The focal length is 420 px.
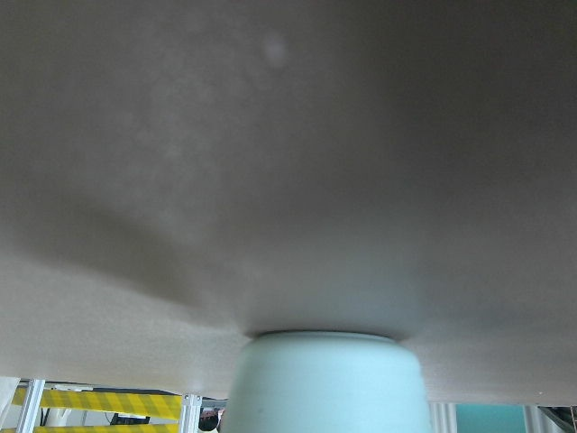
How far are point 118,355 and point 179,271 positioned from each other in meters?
0.182

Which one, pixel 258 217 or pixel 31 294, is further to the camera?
pixel 31 294

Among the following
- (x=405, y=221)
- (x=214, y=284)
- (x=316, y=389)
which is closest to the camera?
(x=405, y=221)

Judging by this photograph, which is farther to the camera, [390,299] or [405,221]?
[390,299]

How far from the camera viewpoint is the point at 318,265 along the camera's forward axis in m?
0.065

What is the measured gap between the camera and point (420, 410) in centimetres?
11.2

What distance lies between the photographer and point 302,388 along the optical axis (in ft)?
0.346

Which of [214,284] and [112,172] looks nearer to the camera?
[112,172]

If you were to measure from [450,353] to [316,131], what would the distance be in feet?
0.465

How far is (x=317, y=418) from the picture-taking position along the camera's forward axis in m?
0.101

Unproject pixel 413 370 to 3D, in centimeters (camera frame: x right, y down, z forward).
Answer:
(3.5, 4.2, 11.8)

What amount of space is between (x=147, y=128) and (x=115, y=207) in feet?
0.059

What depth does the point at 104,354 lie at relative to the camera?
0.718 feet

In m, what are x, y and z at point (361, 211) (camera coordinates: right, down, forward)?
(0.008, -0.001, 0.048)

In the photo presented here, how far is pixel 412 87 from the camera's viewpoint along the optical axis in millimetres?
30

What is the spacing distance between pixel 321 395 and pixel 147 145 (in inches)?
3.38

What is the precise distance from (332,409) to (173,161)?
84 millimetres

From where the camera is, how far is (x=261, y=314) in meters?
0.101

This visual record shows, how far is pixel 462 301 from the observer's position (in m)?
0.082

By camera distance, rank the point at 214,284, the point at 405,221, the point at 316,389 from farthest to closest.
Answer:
the point at 316,389 > the point at 214,284 > the point at 405,221

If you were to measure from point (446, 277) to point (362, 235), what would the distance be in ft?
0.075

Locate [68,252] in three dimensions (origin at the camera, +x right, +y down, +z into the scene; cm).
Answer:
(-3.4, 0.5, 6.5)

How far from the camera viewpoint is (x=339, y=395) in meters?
0.104
